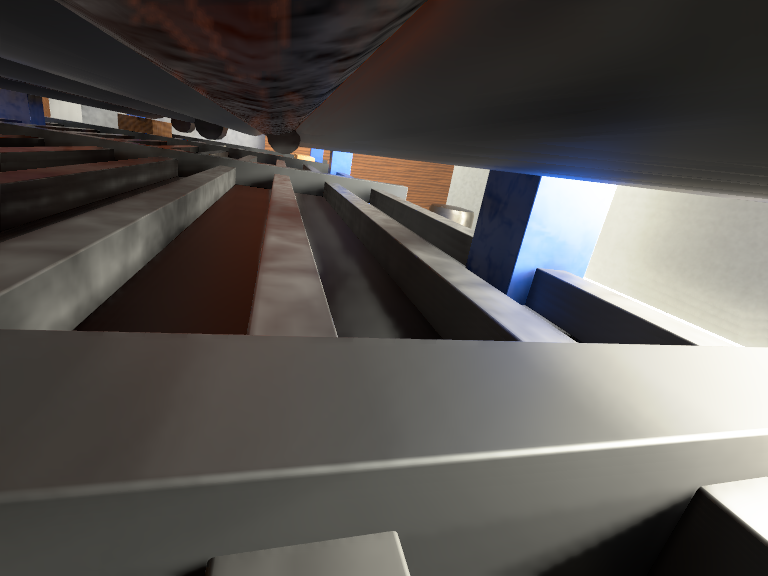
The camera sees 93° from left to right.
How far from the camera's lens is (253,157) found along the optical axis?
2.14 meters

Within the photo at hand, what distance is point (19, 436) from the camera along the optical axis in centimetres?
8.3

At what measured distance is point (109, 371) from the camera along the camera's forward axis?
0.11 m

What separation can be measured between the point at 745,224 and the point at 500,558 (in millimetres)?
6119

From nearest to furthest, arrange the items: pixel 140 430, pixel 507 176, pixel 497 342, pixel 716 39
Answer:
pixel 716 39, pixel 140 430, pixel 497 342, pixel 507 176

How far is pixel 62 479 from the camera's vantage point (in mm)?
75

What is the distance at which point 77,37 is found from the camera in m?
0.26

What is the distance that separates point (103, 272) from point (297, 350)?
0.877 feet

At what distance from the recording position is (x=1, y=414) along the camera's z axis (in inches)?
3.46

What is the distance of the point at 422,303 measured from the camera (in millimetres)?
406

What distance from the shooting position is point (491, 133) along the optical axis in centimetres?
17.5

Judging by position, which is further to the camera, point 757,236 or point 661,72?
point 757,236

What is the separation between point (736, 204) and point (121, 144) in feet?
20.27

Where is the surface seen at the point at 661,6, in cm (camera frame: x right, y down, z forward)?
(5.6, -5.7, 7.4)

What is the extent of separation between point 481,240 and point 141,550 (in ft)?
1.74

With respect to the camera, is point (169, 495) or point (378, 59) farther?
point (378, 59)

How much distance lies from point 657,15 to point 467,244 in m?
0.59

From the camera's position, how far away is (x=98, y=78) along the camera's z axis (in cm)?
36.7

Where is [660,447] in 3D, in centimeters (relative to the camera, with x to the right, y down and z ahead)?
(9.5, 5.5, 12.4)

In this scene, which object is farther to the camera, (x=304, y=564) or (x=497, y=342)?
(x=497, y=342)

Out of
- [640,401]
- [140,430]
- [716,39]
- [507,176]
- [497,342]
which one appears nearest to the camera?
[716,39]

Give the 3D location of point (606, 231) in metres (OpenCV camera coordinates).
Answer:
(3.802, -0.965, 6.186)

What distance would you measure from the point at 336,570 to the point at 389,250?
1.508 feet
